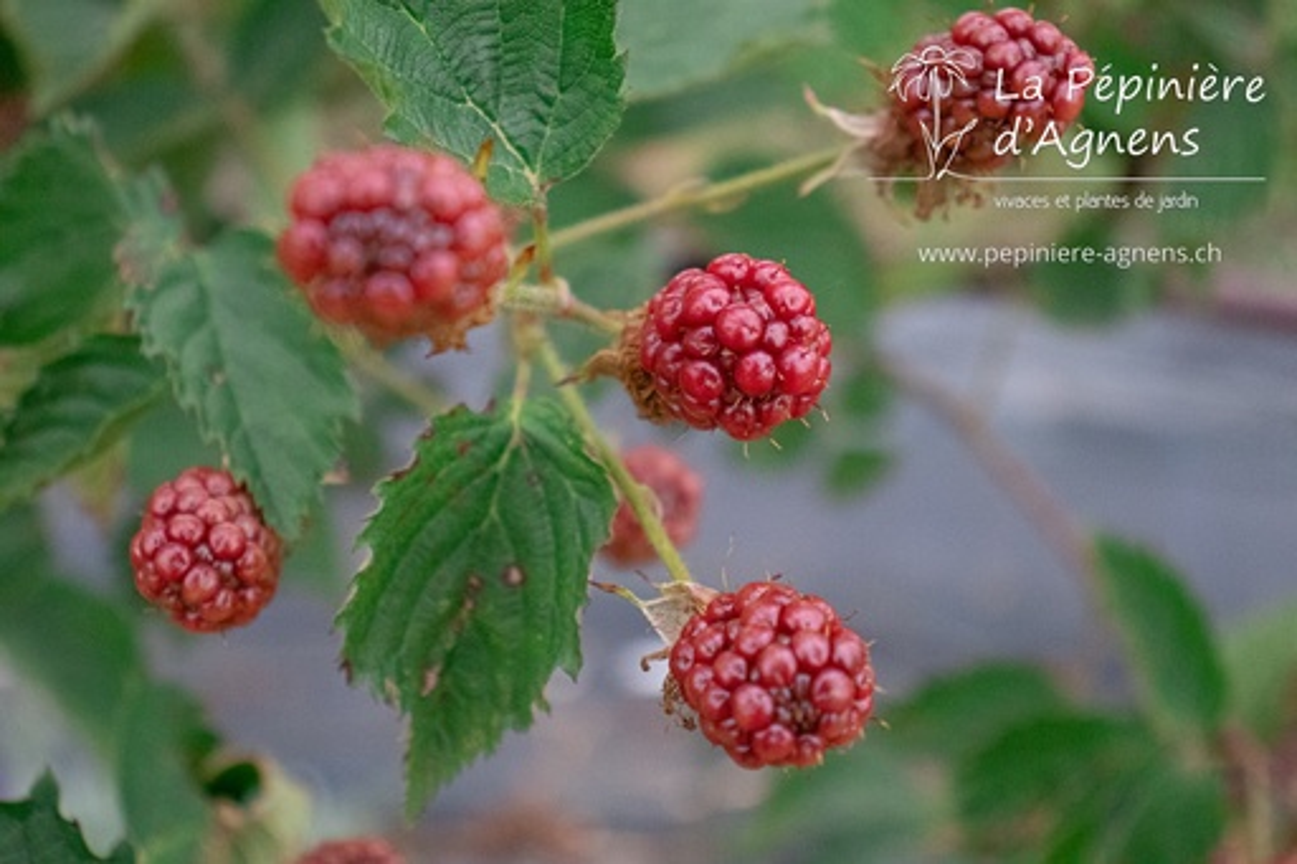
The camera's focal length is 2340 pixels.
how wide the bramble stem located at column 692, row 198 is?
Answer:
About 0.2 centimetres
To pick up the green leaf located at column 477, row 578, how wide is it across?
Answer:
About 2.0 centimetres
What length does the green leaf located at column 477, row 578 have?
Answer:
About 3.8 centimetres
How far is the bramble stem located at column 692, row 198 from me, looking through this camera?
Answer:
About 22.0 centimetres
